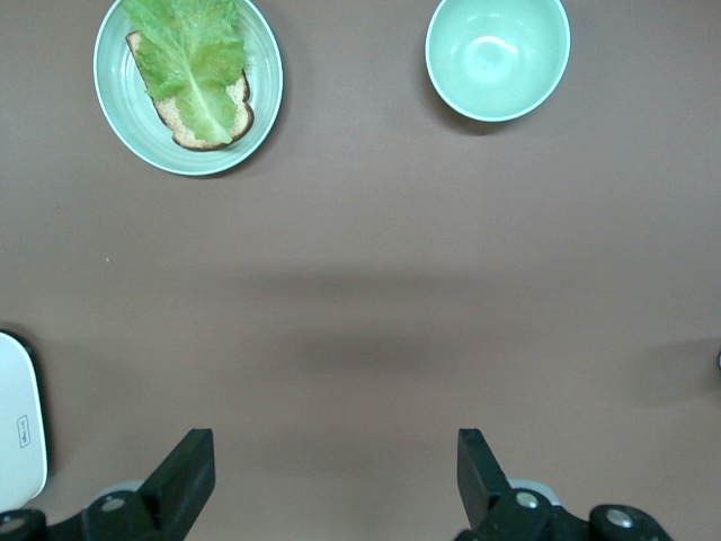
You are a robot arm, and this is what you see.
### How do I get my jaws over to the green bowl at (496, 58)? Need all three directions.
The fingertips need to go 14.6 cm to the right, 26.1 cm up and 30.8 cm forward.

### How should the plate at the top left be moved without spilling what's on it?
Hold it by the rim and keep it level so the bread and lettuce don't slide off.

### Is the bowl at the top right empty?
Yes, it's empty.

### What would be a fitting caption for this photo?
Two black gripper fingers face a table holding a plate of food, an empty bowl and part of a white object.

